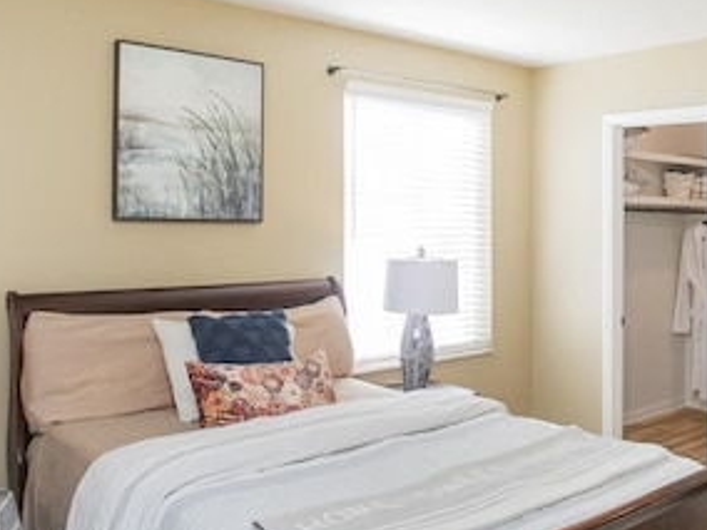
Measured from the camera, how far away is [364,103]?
13.9 ft

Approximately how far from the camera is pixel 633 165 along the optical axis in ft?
18.9

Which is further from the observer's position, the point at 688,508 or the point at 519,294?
the point at 519,294

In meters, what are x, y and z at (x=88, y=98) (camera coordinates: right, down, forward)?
(-1.10, -0.69, 3.30)

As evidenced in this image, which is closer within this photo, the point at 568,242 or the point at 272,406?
the point at 272,406

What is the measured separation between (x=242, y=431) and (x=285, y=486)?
0.46m

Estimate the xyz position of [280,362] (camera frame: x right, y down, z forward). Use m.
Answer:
(-0.29, 0.39, 3.24)

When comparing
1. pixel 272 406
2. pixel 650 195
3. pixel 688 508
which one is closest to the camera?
pixel 688 508

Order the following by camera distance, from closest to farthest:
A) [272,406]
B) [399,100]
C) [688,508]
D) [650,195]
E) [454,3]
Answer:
[688,508] < [272,406] < [454,3] < [399,100] < [650,195]

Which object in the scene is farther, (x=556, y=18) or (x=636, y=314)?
(x=636, y=314)

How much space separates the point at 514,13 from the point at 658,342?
3.46 m

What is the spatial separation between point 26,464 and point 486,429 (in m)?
1.70

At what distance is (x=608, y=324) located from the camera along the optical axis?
4.71m

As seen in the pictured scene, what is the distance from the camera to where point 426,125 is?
14.9 ft

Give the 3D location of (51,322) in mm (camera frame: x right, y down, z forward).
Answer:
(-1136, 213, 3026)

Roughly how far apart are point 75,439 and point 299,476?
2.98 ft

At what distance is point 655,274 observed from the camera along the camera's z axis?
616 centimetres

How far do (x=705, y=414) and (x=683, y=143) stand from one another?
2150 millimetres

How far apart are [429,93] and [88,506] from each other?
9.62 ft

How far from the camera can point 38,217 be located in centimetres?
319

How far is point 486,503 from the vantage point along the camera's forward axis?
82.3 inches

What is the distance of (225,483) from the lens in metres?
2.21

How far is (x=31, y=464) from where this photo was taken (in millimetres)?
2902
